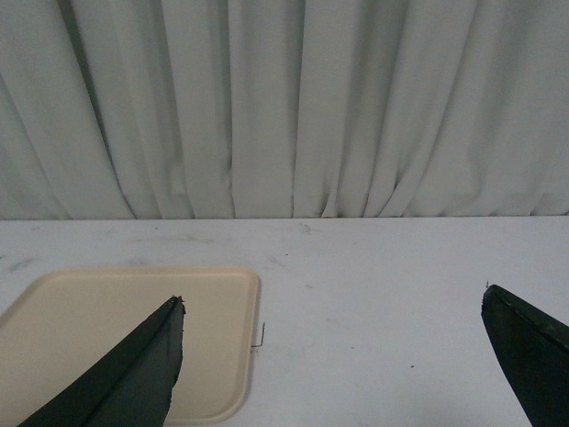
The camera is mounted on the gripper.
Q1. Say the depth of the plate seen at (95,327). Report lengths in millimetres. Return JSON.
A1. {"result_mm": 431}

Q2. depth check: the surface at (132,70) vs the surface at (389,381), which is farther
Return JSON.
A2. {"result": "surface at (132,70)"}

Q3. Does the surface at (273,290) appear deeper in the image than the surface at (58,206)? Return JSON.
A3. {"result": false}

Q4. Depth of the surface at (479,28) from the viewer, in millimetres? Return JSON.
A4. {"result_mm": 449}

